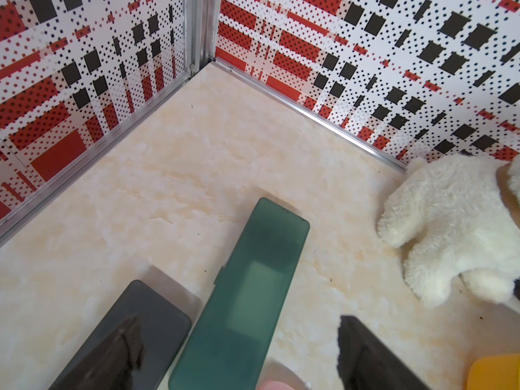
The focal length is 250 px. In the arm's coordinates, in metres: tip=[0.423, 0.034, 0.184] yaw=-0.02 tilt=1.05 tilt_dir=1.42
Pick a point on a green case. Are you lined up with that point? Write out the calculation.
Green case: pixel (218, 368)
Where the gripper would land if it went straight down: (203, 346)
Error right in the picture ≈ 0.014 m
Error up in the picture ≈ -0.015 m
Picture right, in the arm's axes = (cos(yaw), sin(yaw)) = (cos(-0.02), sin(-0.02)) = (1.000, -0.020)
Picture up, in the arm's axes = (-sin(yaw), cos(yaw)) = (0.020, 1.000)
Move = error right × picture right + error up × picture up = 0.014 × (1.000, -0.020) + (-0.015) × (0.020, 1.000) = (0.014, -0.015) m
New position = tip + move = (0.423, 0.034) + (0.014, -0.015) = (0.437, 0.019) m
Length of the move = √(0.014² + (-0.015)²) = 0.021 m
Lined up (within 0.02 m)? 0.021 ≥ 0.02, so no
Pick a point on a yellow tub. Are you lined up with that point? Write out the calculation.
Yellow tub: pixel (503, 374)
Where the gripper would land if it went straight down: (203, 346)
Error right in the picture ≈ 0.268 m
Error up in the picture ≈ -0.022 m
Picture right, in the arm's axes = (cos(yaw), sin(yaw)) = (cos(-0.02), sin(-0.02)) = (1.000, -0.020)
Picture up, in the arm's axes = (-sin(yaw), cos(yaw)) = (0.020, 1.000)
Move = error right × picture right + error up × picture up = 0.268 × (1.000, -0.020) + (-0.022) × (0.020, 1.000) = (0.268, -0.027) m
New position = tip + move = (0.423, 0.034) + (0.268, -0.027) = (0.691, 0.007) m
Length of the move = √(0.268² + (-0.027)²) = 0.269 m
Lined up (within 0.02 m)? 0.269 ≥ 0.02, so no
